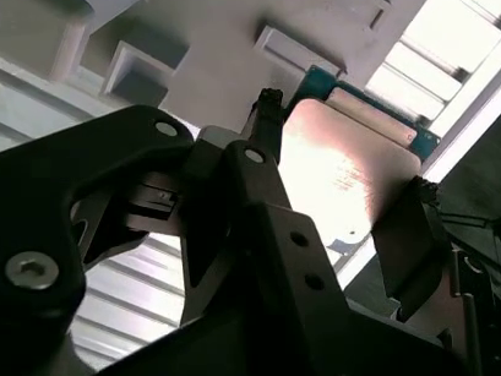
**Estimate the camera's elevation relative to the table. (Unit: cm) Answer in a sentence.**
The camera is at 30.2 cm.

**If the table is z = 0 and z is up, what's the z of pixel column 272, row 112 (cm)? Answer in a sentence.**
It's 17.6 cm up.

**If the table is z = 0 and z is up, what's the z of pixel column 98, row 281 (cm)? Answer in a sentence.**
It's 0.0 cm up.

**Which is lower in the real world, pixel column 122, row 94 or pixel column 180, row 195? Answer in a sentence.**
It's pixel column 122, row 94.

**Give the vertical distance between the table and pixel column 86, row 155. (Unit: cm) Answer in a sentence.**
Its height is 22.7 cm.

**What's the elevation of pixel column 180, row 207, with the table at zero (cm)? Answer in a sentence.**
It's 21.5 cm up.

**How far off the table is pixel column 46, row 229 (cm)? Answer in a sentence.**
It's 24.8 cm up.

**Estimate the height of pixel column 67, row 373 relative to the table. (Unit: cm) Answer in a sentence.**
Its height is 26.4 cm.

